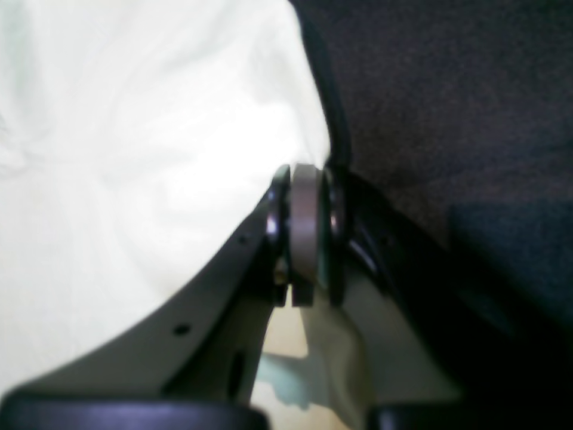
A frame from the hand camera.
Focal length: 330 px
The T-shirt located at column 110, row 179 appears at a camera distance of 170mm.
From the lens, pixel column 459, row 44 is about 91mm away.
Pixel column 367, row 149 sits deeper in the scene than pixel column 554, row 120, by 25mm.
From the lens, pixel column 312, row 64 is about 113mm away.
The range from the camera to pixel column 518, row 210 is 88mm.
